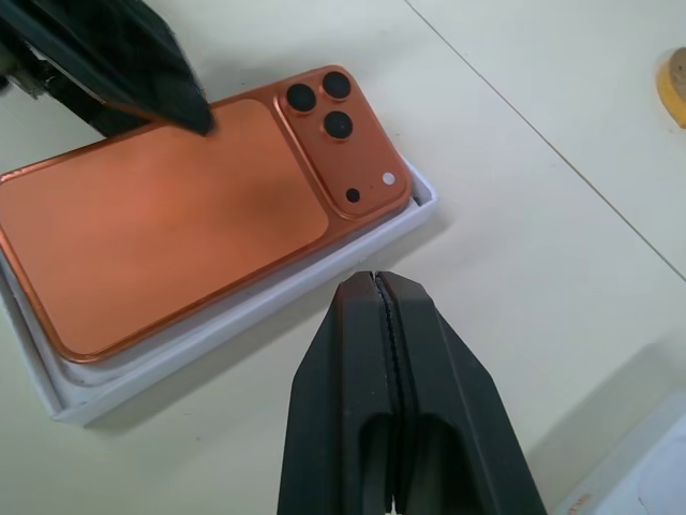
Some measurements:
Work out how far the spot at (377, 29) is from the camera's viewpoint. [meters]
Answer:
Roughly 0.298 meters.
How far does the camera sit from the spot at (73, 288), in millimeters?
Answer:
Its depth is about 147 millimeters.
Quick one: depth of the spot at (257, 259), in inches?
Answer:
That's 6.7 inches.
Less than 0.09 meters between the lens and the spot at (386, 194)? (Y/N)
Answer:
N
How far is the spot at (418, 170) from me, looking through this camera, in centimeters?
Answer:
Around 24.3 centimeters.
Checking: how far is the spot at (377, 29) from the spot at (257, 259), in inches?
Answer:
Around 8.5 inches, point to point.
